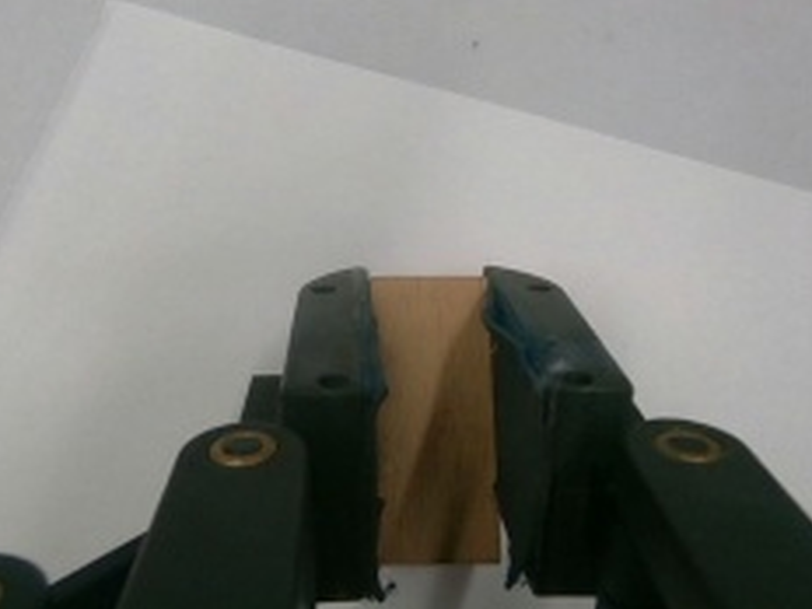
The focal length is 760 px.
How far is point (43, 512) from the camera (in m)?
0.114
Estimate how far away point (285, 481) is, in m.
0.073
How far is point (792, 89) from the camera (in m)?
0.126
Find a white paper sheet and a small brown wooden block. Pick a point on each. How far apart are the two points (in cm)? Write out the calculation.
White paper sheet: at (708, 281), depth: about 11.9 cm
Small brown wooden block: at (439, 439), depth: about 10.2 cm
Difference in the image plane: about 4.9 cm
Depth difference = 11.9 - 10.2 = 1.7 cm
Straight-line distance = sqrt(difference in the image plane^2 + depth difference^2) = sqrt(4.9^2 + 1.7^2) = 5.2 cm
